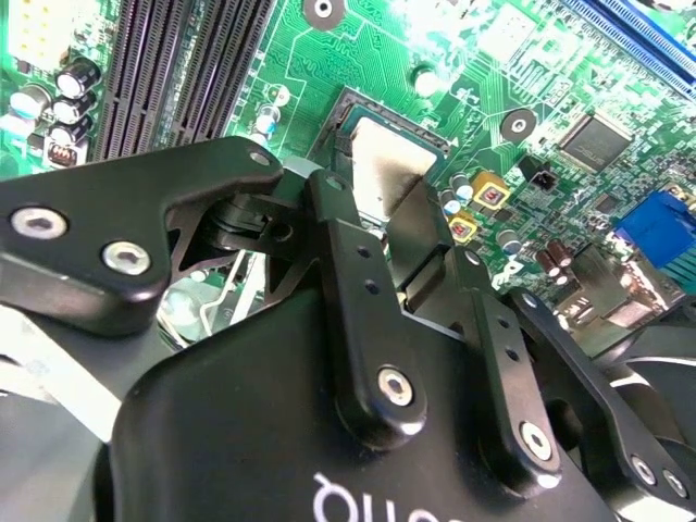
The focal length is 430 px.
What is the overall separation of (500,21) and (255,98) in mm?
79

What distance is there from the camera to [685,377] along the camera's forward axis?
13.4 centimetres

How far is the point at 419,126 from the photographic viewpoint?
0.482 ft

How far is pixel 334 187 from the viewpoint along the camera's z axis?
114 mm

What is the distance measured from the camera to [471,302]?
105 mm

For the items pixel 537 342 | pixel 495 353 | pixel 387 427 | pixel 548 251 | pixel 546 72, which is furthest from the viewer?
pixel 548 251

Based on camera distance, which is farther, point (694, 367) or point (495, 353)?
point (694, 367)

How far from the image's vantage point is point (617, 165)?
159 mm

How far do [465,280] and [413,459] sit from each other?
60 mm

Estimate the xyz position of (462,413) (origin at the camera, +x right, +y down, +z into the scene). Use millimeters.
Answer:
(22, 29, 79)

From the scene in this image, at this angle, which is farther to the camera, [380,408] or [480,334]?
[480,334]

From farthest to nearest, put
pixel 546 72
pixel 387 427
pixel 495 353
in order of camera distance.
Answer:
pixel 546 72, pixel 495 353, pixel 387 427

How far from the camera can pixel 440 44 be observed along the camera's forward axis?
0.426 feet

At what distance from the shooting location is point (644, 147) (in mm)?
154

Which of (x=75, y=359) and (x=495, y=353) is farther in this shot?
(x=495, y=353)

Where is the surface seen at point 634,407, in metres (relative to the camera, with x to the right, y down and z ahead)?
(0.100, 0.051, 0.147)

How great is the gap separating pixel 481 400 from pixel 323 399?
0.032m

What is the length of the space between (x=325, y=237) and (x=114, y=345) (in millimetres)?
46

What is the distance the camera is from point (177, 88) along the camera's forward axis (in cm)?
13.6

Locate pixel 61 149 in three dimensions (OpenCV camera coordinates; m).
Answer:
(-0.095, -0.037, 0.143)

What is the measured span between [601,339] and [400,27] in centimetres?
15.2

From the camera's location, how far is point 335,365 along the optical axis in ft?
0.238
